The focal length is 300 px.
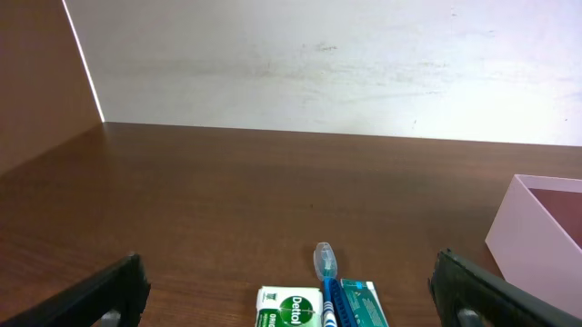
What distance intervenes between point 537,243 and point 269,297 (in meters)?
0.235

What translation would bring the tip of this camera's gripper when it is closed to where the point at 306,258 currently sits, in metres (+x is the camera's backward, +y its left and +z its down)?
(-0.230, -0.017, 0.070)

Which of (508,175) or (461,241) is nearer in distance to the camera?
(461,241)

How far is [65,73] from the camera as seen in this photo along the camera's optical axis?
60.7cm

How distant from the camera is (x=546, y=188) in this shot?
29.0 cm

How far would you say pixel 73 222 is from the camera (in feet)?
1.247

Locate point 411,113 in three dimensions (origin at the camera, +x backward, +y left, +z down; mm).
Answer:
(-583, -237, -100)

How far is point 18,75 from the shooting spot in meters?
0.519

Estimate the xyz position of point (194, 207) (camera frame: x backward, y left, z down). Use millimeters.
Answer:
(-408, 135, 59)

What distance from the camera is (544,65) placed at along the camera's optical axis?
1.657ft

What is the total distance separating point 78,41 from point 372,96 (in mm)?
627

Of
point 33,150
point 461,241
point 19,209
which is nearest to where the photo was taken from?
point 461,241

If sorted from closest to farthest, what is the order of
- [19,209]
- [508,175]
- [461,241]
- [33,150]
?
1. [461,241]
2. [19,209]
3. [508,175]
4. [33,150]

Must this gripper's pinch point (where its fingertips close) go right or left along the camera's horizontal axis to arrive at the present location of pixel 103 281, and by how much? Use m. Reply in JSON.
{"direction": "left", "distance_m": 0.047}

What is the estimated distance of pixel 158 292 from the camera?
0.287 metres

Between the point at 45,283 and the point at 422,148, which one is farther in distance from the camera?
the point at 422,148

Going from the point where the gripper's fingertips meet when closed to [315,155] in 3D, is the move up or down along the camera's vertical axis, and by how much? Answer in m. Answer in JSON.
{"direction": "up", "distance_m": 0.050}

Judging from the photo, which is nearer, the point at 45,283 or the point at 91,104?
the point at 45,283

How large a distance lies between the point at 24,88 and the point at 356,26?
1.993 ft

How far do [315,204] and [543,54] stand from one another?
0.472 m

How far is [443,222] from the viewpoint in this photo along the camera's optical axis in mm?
377

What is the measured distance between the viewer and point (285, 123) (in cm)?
63.7

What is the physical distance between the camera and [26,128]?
53.4cm

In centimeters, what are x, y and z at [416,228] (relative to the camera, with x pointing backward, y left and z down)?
(-36.7, -15.6, 8.0)

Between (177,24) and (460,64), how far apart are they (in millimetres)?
535

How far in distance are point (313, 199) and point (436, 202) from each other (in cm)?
17.3

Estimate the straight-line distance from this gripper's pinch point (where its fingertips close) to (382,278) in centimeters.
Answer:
24.1
